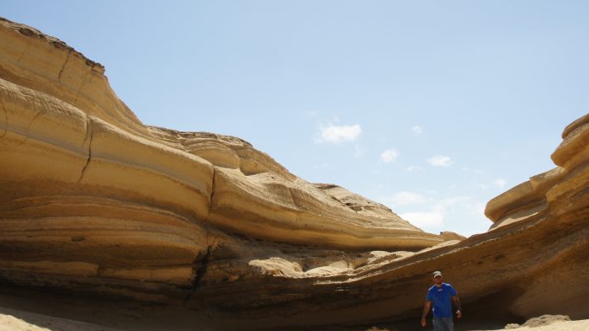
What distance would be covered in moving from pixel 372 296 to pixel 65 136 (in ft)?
29.6

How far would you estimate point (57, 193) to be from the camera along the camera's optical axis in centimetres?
1322

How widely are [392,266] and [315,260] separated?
12.2 ft

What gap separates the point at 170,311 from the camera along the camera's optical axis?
15.8 m

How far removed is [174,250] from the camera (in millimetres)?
14933

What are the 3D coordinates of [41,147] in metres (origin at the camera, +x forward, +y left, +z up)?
(12.35, 5.51, 0.39)

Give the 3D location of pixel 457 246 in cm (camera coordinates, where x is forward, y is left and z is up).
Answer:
(1370, -427, -212)

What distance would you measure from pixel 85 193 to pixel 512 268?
10686 millimetres

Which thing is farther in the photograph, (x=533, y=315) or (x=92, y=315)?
(x=92, y=315)

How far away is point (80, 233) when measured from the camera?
1347cm

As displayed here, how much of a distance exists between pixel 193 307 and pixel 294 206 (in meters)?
4.57

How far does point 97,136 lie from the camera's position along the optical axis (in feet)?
44.3

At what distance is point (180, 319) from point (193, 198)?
3.46 meters

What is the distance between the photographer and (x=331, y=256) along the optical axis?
1857 cm

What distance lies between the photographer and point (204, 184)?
16.0 meters

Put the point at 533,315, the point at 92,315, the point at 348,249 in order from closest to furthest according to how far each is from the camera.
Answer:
the point at 533,315
the point at 92,315
the point at 348,249

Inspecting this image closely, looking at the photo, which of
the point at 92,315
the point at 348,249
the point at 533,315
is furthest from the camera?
the point at 348,249

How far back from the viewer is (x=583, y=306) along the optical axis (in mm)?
11061

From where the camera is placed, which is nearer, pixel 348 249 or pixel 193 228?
pixel 193 228

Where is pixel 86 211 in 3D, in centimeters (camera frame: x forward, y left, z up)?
(1345, 498, -111)

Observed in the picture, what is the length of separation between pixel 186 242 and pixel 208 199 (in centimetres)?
164

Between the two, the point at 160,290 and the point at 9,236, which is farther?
the point at 160,290

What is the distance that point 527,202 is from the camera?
15230 millimetres
